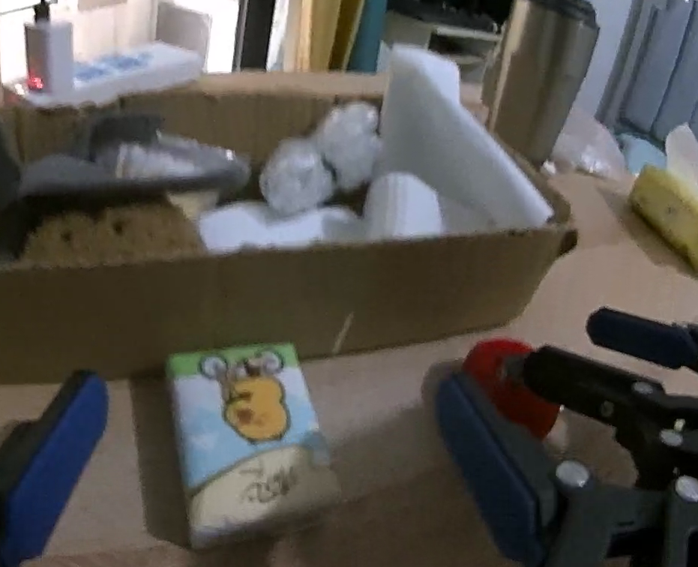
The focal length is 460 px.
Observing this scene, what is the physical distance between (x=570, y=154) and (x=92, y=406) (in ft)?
1.472

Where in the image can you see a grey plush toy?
(114,169)

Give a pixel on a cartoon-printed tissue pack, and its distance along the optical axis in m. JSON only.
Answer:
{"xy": [253, 439], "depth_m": 0.131}

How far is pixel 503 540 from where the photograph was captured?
0.077 m

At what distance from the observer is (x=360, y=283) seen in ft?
0.507

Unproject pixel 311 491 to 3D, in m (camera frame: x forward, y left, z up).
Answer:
(0.124, 0.009, -0.061)

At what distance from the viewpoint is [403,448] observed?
16.8 centimetres

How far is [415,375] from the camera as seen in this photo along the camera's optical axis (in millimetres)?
197

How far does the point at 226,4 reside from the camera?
1.890 m

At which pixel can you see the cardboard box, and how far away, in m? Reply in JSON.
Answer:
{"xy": [241, 296], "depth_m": 0.139}

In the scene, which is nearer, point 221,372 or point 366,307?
point 221,372

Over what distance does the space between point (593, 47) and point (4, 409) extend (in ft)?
1.593

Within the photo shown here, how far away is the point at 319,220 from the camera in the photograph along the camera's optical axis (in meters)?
0.224

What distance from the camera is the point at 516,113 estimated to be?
0.384 meters

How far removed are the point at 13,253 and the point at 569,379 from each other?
20.6 centimetres

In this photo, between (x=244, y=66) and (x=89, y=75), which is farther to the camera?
(x=244, y=66)

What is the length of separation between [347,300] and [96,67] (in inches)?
13.20

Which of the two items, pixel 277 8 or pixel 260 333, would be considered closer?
pixel 260 333

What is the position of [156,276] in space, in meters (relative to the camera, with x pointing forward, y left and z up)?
(0.119, 0.053, 0.002)

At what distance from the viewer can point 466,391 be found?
0.107 meters
